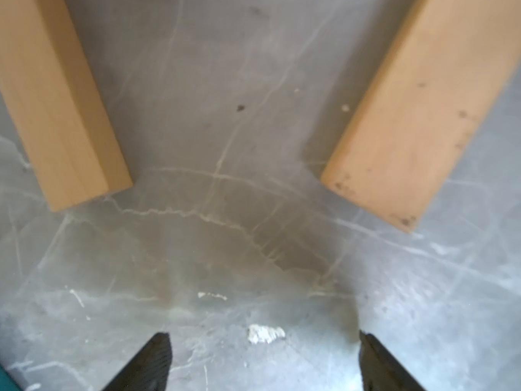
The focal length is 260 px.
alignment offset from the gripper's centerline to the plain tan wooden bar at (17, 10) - left 8 cm, then up 10 cm
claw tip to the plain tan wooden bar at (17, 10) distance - 13 cm
